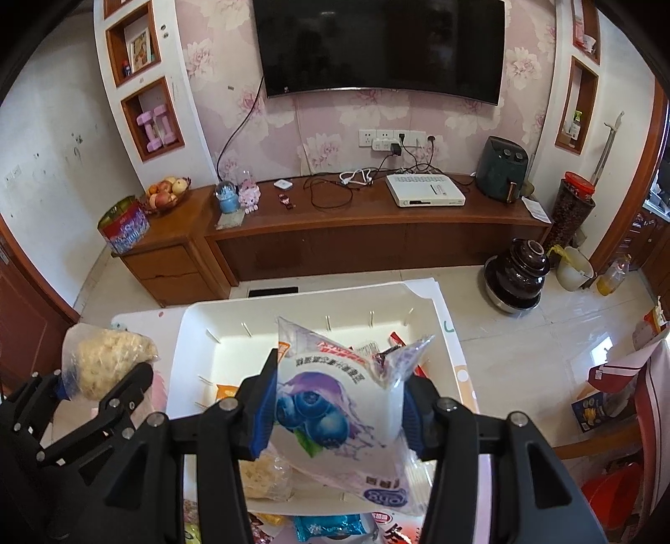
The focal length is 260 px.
Pixel column 358, row 402 is it farther from camera than pixel column 426, row 238? Yes or no?
No

Depth to pixel column 501, row 148, please.
Depth: 89.7 cm.

From the camera, how far is pixel column 173, row 239?
86.2 cm.

